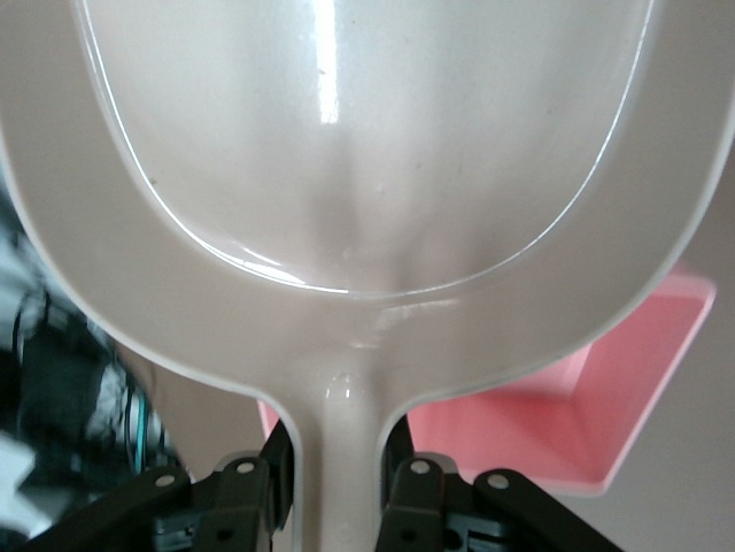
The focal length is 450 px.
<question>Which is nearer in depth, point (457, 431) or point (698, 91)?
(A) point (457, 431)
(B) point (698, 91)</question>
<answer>(B) point (698, 91)</answer>
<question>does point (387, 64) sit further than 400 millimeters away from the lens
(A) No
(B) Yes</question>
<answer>(A) No</answer>
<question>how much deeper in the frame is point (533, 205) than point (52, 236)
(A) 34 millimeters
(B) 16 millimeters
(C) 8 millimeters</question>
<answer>(A) 34 millimeters</answer>
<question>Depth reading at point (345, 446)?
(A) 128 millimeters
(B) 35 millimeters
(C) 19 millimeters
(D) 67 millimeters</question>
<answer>(A) 128 millimeters</answer>
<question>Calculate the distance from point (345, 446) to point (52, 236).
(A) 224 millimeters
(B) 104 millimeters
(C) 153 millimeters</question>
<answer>(B) 104 millimeters</answer>
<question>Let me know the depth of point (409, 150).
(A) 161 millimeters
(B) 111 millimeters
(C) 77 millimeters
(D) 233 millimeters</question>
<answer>(A) 161 millimeters</answer>
